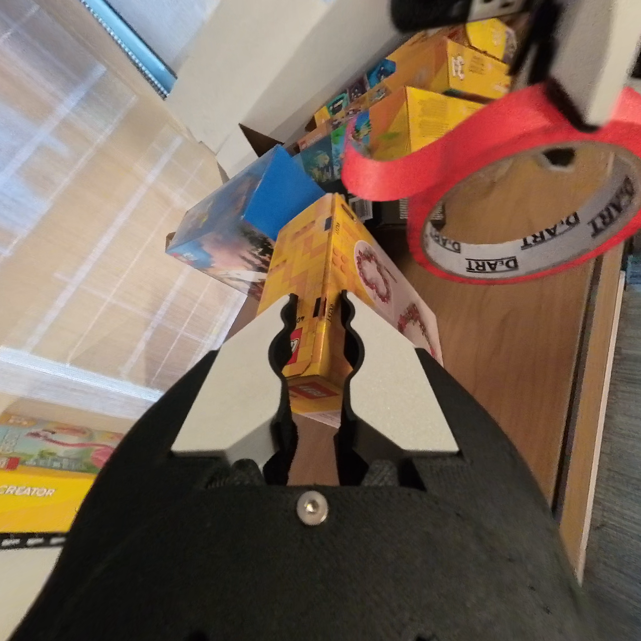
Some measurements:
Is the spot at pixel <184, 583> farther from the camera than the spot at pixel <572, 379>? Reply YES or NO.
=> NO.
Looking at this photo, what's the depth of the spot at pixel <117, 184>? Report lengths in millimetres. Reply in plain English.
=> The distance between the lens and the spot at pixel <117, 184> is 508 mm.
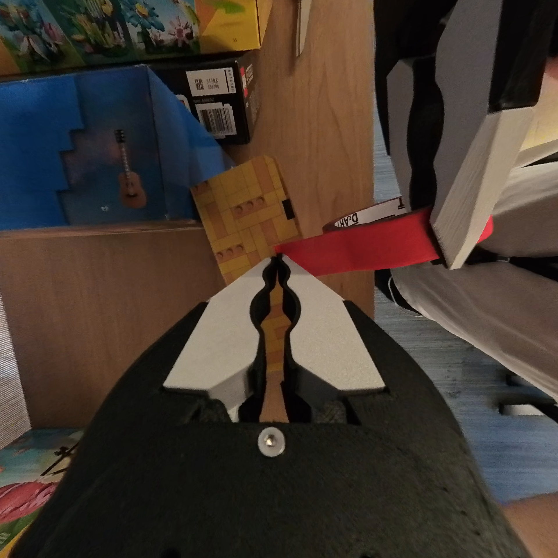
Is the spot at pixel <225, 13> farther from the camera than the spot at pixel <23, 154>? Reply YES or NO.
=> YES.
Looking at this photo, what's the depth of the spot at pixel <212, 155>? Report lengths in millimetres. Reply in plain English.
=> The distance between the lens and the spot at pixel <212, 155> is 202 mm.
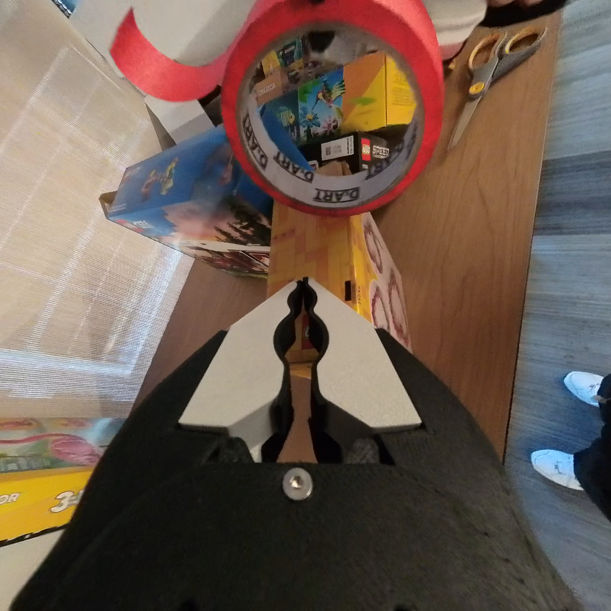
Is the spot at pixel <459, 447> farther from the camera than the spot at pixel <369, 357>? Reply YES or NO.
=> NO.
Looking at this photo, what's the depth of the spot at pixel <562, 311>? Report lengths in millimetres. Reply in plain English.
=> The distance between the lens and the spot at pixel <562, 311> is 1134 mm.
